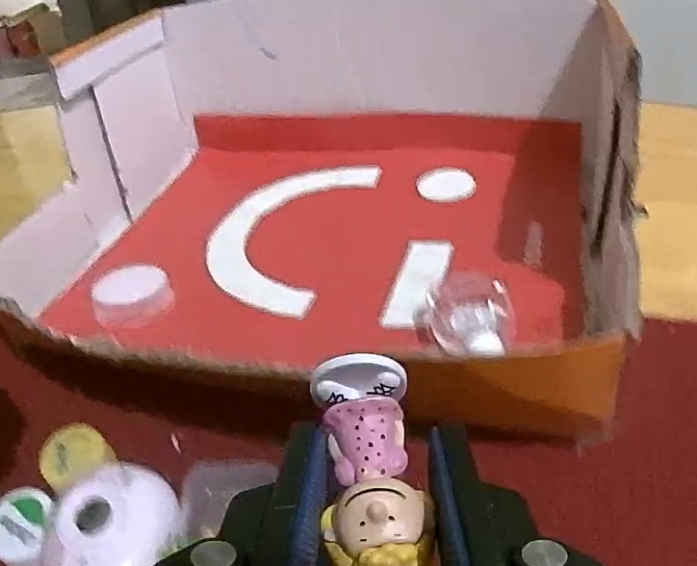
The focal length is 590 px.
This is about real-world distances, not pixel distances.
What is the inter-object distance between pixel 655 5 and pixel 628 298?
1208mm

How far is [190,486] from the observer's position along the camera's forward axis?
18.6cm

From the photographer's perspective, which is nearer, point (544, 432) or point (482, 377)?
point (482, 377)

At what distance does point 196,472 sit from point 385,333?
9.6 cm

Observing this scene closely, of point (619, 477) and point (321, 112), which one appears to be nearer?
point (619, 477)

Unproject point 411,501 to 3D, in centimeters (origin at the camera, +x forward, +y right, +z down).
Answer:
(10.3, 1.1, 4.0)

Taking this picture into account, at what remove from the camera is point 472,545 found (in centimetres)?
7.9

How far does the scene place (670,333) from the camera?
0.226m

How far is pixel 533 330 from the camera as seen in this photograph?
22.9 cm

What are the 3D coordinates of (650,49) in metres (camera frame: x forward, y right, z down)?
(1.115, 0.658, -0.517)

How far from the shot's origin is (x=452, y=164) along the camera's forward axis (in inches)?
13.70

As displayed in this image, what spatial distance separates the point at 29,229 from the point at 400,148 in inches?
8.75

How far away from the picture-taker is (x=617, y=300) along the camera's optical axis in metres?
0.190

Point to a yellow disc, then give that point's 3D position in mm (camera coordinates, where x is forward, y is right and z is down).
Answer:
(75, 451), at (202, -104, 63)

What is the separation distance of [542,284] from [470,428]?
8.2 cm

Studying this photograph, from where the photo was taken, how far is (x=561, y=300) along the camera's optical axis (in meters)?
0.243

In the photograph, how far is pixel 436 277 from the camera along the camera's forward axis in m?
0.270

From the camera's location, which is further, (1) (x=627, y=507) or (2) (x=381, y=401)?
(1) (x=627, y=507)
